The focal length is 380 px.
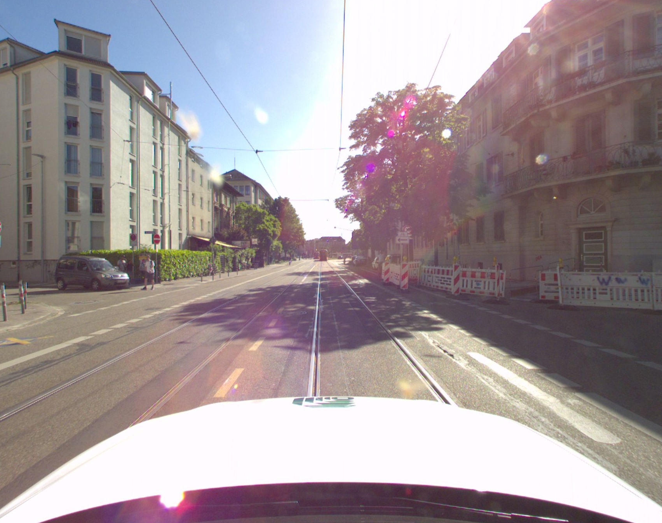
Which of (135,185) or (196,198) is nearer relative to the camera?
(135,185)

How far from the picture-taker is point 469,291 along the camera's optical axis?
49.2 feet

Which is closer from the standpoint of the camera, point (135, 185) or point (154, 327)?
point (154, 327)

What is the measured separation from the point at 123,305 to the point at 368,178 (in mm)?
16653

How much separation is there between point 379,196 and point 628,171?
13650 millimetres

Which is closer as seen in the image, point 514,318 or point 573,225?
point 514,318

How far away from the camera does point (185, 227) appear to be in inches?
1672

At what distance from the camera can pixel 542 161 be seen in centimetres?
1831

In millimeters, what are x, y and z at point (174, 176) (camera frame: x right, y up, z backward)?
(-16664, 8887, -39316)

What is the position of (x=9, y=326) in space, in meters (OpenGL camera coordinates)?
(-7.78, -1.54, -8.87)

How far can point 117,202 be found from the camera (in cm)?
2793

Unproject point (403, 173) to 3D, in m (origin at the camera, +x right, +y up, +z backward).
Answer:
(4.94, 6.03, -26.19)

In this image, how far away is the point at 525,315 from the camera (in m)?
9.55

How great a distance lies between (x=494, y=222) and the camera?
896 inches

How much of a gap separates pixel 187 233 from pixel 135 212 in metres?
11.9

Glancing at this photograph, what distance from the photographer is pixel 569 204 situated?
659 inches

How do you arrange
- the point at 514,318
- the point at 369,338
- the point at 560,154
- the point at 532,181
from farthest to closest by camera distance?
the point at 532,181
the point at 560,154
the point at 514,318
the point at 369,338

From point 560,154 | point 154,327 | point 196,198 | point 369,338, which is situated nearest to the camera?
point 369,338

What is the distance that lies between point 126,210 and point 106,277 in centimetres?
1267

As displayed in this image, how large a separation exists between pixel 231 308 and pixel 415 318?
5295mm

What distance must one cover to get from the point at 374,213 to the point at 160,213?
20495 mm

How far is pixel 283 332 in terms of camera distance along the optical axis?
750 centimetres

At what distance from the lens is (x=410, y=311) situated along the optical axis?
398 inches
